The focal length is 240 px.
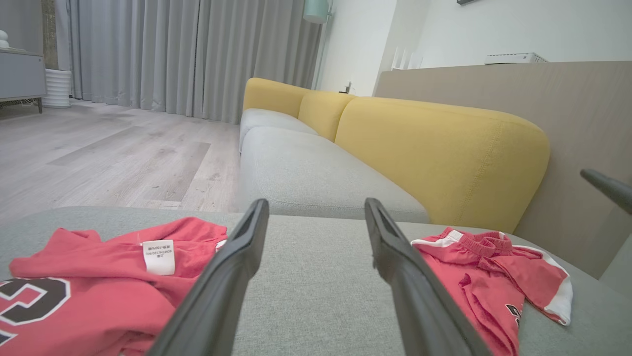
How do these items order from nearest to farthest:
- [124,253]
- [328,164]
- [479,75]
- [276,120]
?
[124,253]
[328,164]
[479,75]
[276,120]

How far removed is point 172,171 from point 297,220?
129.1 centimetres

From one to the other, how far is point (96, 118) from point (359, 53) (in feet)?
8.107

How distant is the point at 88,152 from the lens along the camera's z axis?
4.684 ft

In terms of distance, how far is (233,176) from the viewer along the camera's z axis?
1558mm

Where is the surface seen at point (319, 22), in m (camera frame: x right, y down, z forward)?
(0.035, -2.018, 2.873)

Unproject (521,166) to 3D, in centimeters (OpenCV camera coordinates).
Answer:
(61.2, -6.6, 70.1)

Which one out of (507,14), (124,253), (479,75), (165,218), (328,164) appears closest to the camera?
(124,253)

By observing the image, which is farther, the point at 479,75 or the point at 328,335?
the point at 479,75

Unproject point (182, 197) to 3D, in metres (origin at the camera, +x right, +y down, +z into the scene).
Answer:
(-0.657, 0.040, 1.176)

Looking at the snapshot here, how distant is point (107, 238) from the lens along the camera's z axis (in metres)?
0.289

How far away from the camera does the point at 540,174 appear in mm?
737

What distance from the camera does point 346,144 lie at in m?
1.512

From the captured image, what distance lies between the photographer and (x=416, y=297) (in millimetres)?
63

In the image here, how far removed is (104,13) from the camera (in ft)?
8.348

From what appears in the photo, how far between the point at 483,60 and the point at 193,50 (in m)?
3.119

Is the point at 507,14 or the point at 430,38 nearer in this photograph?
the point at 507,14

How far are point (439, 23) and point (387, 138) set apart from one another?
1.181 metres

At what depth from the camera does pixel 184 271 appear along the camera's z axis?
24.4 centimetres

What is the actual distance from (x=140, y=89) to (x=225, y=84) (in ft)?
3.380

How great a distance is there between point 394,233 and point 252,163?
0.836m

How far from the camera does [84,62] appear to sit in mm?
2650

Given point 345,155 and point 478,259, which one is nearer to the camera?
point 478,259
